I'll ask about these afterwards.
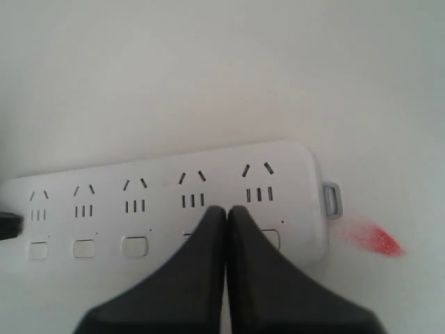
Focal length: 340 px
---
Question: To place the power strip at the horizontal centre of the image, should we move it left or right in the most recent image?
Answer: right

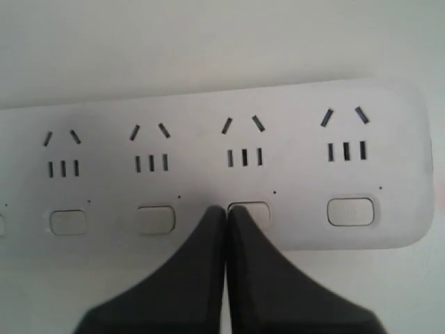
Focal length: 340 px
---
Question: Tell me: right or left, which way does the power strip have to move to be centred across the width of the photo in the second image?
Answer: left

